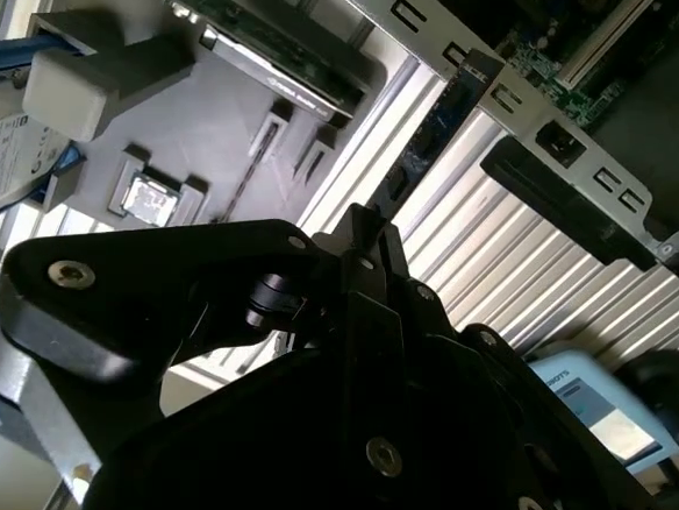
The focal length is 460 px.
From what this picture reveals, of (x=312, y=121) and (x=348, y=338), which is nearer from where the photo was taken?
(x=348, y=338)

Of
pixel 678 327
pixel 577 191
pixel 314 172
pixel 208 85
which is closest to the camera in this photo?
pixel 577 191

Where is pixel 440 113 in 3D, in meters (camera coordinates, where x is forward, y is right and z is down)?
(0.139, 0.031, -0.043)

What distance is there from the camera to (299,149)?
0.334 metres

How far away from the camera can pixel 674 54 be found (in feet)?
0.929

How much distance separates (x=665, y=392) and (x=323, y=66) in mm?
441

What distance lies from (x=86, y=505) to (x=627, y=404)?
0.494 m

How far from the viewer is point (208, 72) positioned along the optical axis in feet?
1.008

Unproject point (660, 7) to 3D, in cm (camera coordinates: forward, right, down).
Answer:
(27.6, 19.7, -15.2)

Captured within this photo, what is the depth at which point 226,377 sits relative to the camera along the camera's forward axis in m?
0.465

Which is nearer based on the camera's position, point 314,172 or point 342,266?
point 342,266

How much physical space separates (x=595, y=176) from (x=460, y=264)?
0.220 meters

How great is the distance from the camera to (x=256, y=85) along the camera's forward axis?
12.23 inches

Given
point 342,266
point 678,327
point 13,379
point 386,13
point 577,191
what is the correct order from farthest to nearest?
point 678,327 → point 577,191 → point 386,13 → point 342,266 → point 13,379

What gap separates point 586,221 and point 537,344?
10.07 inches

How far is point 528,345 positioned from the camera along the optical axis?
0.433 meters

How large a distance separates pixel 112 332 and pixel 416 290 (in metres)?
0.078

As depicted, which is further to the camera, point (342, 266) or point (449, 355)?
point (342, 266)

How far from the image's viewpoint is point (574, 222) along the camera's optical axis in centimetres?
21.4

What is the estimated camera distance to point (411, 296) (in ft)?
0.389

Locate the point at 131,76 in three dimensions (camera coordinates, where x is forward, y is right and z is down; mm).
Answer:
(229, -103, -89)

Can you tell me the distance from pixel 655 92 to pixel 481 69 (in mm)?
225

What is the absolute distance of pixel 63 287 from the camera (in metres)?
0.070
